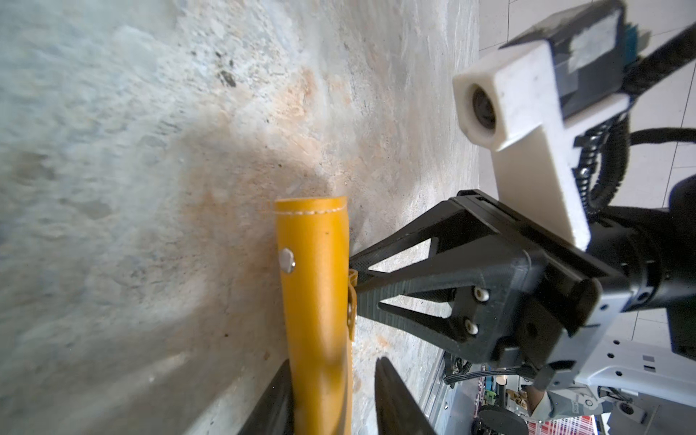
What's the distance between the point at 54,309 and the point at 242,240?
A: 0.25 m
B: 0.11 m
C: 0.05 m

C: 0.05 m

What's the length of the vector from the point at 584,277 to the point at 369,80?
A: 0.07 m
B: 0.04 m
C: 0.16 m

C: 0.16 m

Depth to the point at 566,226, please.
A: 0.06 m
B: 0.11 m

B: 0.11 m

